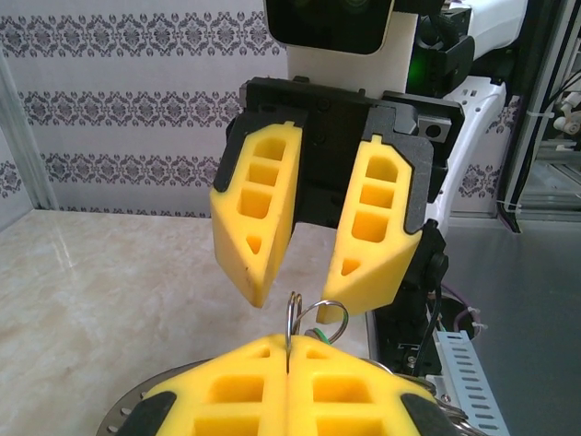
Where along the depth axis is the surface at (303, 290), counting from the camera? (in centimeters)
54.9 cm
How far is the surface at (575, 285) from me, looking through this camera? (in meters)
0.553 m
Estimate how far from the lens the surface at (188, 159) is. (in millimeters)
771 mm
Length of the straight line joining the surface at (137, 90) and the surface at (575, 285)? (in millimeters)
835 mm
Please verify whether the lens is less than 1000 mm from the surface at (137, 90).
Yes
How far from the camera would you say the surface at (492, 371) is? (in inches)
16.5 in
